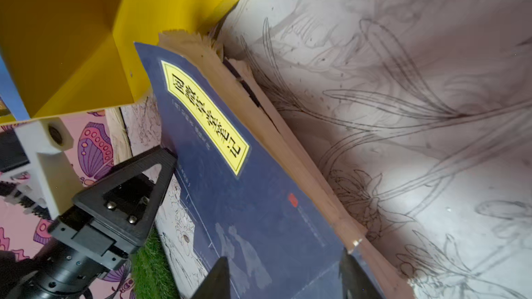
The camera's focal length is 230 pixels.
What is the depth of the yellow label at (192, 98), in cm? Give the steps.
Physical span ~ 9.4 cm
Edges: (162, 60), (243, 161)
Span in the image = sqrt((243 - 162)**2 + (161 - 60)**2) = 129 px
Distance from the camera = focal length * physical span / span in the image = 230 * 9.4 / 129 = 16.8 cm
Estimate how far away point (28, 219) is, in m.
0.548
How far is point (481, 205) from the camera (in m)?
0.103
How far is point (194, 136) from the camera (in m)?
0.191
